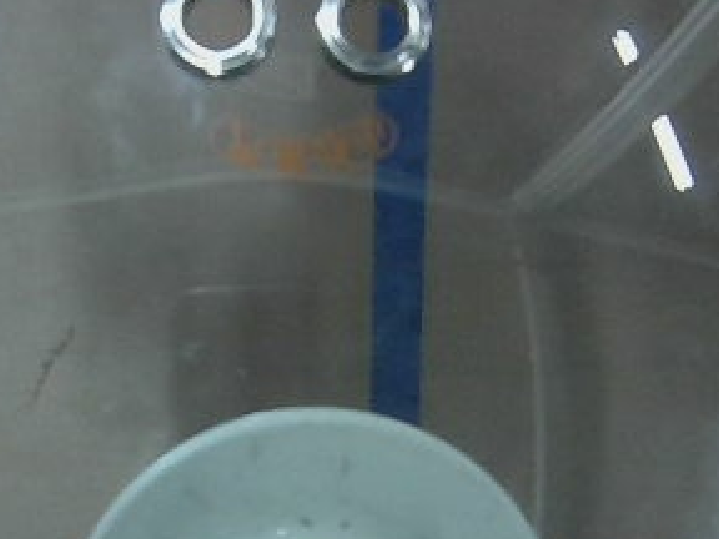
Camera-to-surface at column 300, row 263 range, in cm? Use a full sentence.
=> In this image, the depth of the surface at column 300, row 263 is roughly 21.8 cm.
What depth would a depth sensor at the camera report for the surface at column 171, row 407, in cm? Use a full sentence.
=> The camera sees the surface at column 171, row 407 at a depth of 21.9 cm.
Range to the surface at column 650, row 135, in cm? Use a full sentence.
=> The image puts the surface at column 650, row 135 at a depth of 21.8 cm.
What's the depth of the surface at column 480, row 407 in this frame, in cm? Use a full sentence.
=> The camera is separated from the surface at column 480, row 407 by 22.5 cm.
